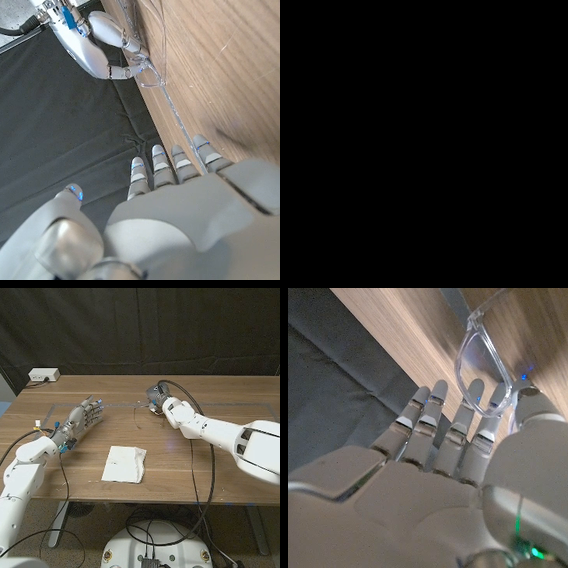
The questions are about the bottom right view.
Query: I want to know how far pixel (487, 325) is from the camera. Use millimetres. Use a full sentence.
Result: The depth of pixel (487, 325) is 118 millimetres.
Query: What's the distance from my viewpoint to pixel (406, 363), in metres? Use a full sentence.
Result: In this image, the depth of pixel (406, 363) is roughly 0.32 metres.
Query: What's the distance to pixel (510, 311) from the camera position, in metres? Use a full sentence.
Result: The range from the camera to pixel (510, 311) is 0.10 metres.
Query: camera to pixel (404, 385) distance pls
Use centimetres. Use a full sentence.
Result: In this image, the depth of pixel (404, 385) is roughly 39 centimetres.
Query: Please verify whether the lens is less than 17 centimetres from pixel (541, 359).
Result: yes
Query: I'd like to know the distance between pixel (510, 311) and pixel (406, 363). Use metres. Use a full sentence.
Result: The 3D distance between pixel (510, 311) and pixel (406, 363) comes to 0.24 metres.
